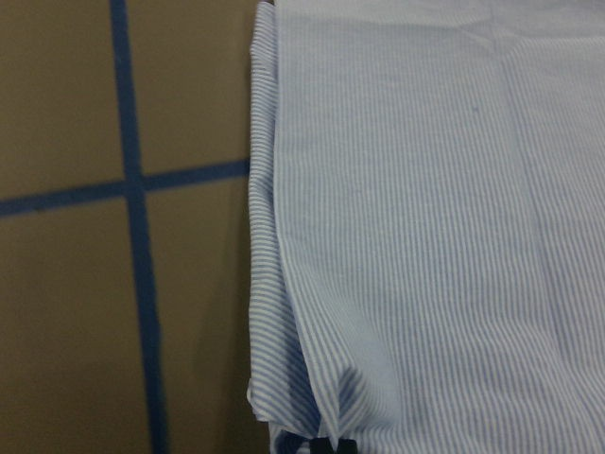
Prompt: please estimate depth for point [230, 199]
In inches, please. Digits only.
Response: 9.0

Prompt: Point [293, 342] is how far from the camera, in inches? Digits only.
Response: 6.8

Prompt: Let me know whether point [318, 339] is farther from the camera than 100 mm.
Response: Yes

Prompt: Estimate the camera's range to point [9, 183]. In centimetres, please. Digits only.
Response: 22.7

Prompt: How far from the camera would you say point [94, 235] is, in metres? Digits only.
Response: 0.219

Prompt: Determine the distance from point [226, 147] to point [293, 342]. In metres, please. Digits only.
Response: 0.117

